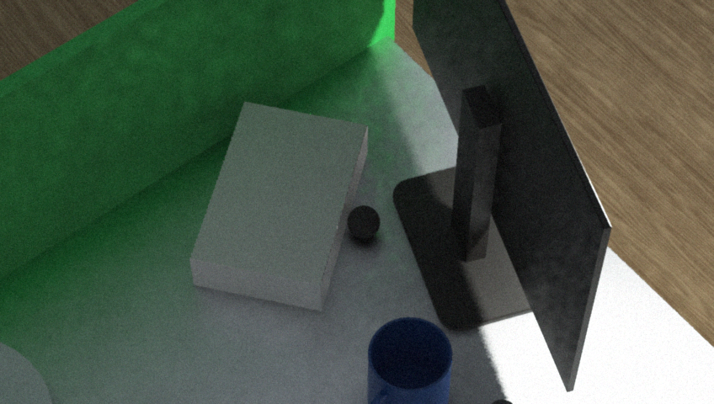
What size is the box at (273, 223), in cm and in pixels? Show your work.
Physical span ≈ 24.2 cm
Edges: (252, 297), (305, 114)
Span in the image = √((305 - 252)² + (297 - 114)²) = 191 px
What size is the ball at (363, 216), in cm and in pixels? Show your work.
Physical span ≈ 3.8 cm
Edges: (363, 205), (363, 237)
Span in the image = 237 - 205 = 32 px
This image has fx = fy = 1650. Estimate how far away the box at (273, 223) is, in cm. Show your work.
Depth = focal length × physical span / span in the image = 1650 × 24.2 / 191 = 209.1 cm
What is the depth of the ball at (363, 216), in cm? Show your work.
Depth = focal length × physical span / span in the image = 1650 × 3.8 / 32 = 195.9 cm
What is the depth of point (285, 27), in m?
2.005
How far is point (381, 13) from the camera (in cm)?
213.1
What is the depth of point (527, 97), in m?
1.636
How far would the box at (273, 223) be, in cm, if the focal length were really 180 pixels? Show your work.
Depth = focal length × physical span / span in the image = 180 × 24.2 / 191 = 22.8 cm
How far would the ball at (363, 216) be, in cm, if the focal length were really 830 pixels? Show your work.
Depth = focal length × physical span / span in the image = 830 × 3.8 / 32 = 98.6 cm
